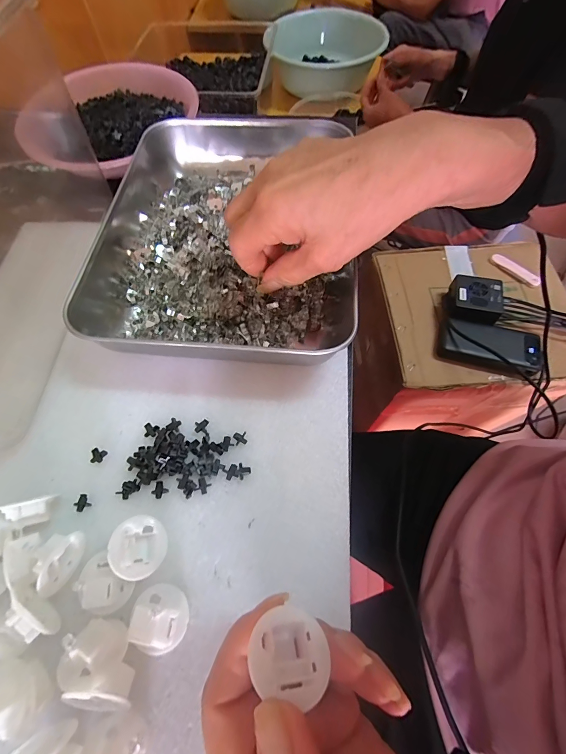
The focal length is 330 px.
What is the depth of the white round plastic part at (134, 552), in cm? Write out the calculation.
Edges: (137, 515), (137, 581)
True span ≈ 3.9 cm
Span in pixels = 581 − 515 = 66 px
Distance = focal length × true span ÷ span in pixels = 330 × 3.9 ÷ 66 = 19.5 cm
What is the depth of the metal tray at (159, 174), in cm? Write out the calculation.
Edges: (66, 303), (358, 303)
True span ≈ 25.4 cm
Span in pixels = 358 − 66 = 292 px
Distance = focal length × true span ÷ span in pixels = 330 × 25.4 ÷ 292 = 28.7 cm
